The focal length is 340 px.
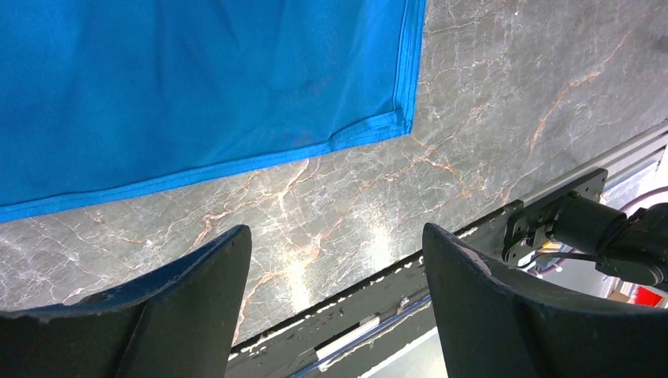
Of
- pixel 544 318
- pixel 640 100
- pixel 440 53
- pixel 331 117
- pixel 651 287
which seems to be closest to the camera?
pixel 544 318

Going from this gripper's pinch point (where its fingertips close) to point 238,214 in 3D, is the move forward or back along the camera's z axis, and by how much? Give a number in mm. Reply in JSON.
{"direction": "forward", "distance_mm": 67}

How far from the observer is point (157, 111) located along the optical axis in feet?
0.553

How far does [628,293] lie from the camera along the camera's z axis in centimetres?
60.9

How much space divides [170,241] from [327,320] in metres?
0.157

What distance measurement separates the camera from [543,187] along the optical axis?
40.5 cm

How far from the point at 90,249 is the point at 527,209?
0.409m

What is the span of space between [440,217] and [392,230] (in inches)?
2.31

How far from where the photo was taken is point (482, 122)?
30.3cm

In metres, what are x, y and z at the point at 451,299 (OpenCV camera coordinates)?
(0.036, 0.035, 0.110)

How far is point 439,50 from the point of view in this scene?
248 millimetres

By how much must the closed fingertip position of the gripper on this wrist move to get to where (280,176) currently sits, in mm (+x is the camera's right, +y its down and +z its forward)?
(-36, -28, 72)

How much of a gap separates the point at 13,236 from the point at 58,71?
83mm

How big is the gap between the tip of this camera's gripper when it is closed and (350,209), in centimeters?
11.3

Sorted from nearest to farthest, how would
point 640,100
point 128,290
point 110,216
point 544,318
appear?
point 544,318 < point 128,290 < point 110,216 < point 640,100

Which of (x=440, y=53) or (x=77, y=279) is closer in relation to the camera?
(x=77, y=279)

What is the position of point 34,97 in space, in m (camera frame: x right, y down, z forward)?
(-0.130, -0.040, 0.144)

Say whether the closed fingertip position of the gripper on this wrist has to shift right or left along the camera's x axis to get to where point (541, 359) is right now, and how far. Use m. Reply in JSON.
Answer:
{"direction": "right", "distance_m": 0.039}

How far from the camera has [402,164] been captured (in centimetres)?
27.2

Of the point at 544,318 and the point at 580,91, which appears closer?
the point at 544,318

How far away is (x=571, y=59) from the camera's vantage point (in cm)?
33.6

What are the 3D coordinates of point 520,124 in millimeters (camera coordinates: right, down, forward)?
(179, -65, 334)

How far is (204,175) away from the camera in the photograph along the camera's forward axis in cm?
19.3

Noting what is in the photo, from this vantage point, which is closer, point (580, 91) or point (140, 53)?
point (140, 53)

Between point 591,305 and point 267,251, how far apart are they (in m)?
0.201

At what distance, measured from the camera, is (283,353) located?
0.934ft

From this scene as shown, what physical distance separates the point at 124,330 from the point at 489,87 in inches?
12.01
